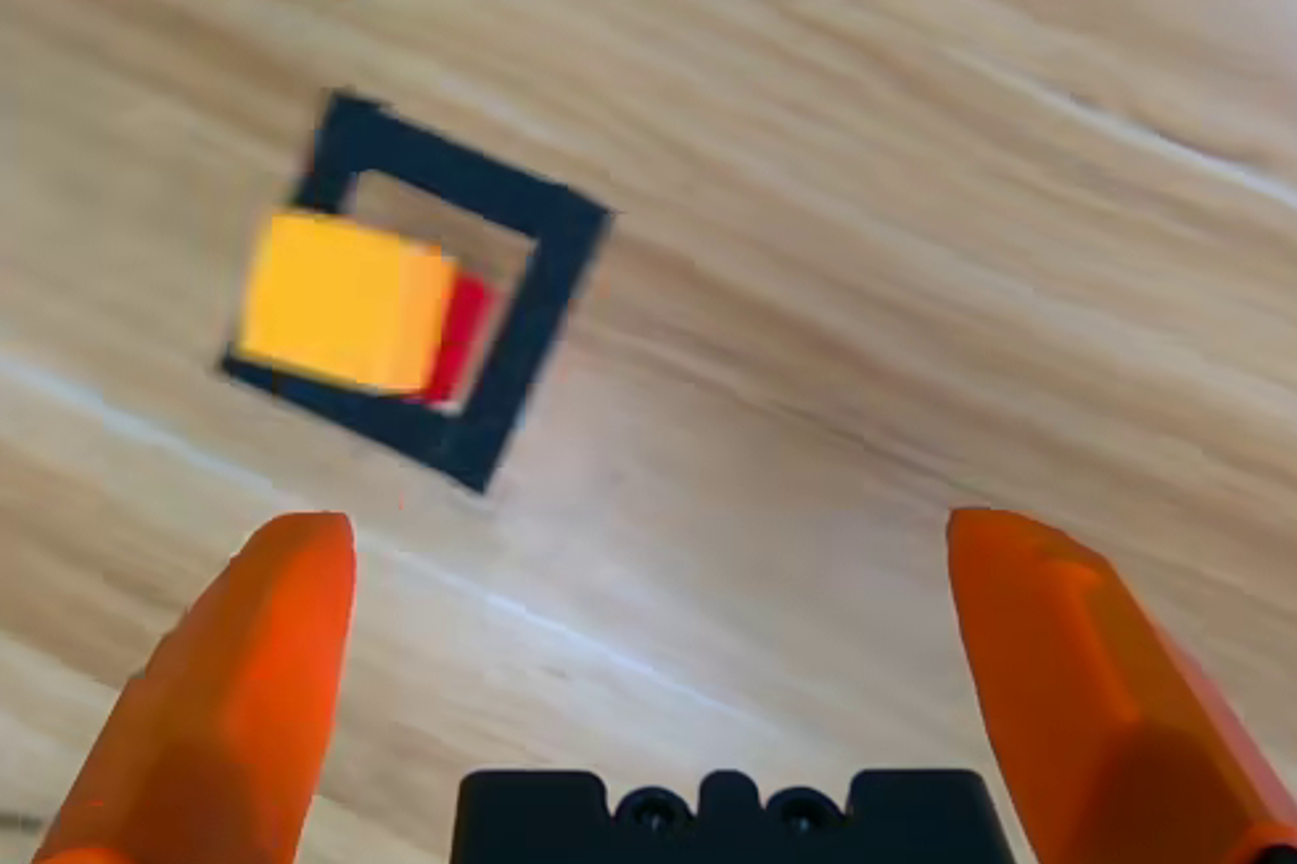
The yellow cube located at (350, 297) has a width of 0.051m.
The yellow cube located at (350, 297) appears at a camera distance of 0.264m.
